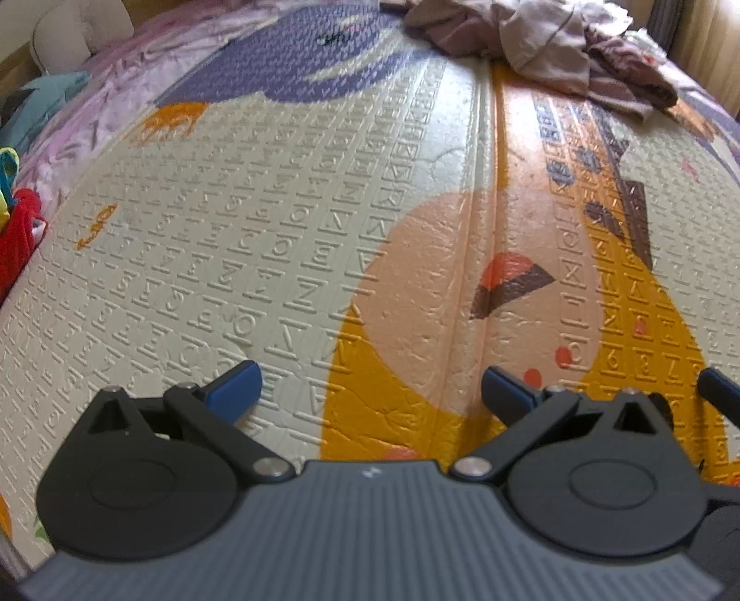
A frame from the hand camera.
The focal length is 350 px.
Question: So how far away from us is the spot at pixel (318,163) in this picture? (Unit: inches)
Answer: About 9 inches.

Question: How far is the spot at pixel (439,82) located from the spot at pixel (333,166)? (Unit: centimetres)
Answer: About 18 centimetres.

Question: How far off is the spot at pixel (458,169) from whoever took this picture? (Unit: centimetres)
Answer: About 23 centimetres.

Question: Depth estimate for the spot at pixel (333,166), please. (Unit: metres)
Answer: About 0.23 metres.

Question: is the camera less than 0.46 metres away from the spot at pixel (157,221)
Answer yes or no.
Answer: Yes.

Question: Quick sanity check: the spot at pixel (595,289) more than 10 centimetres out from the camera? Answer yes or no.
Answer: Yes.

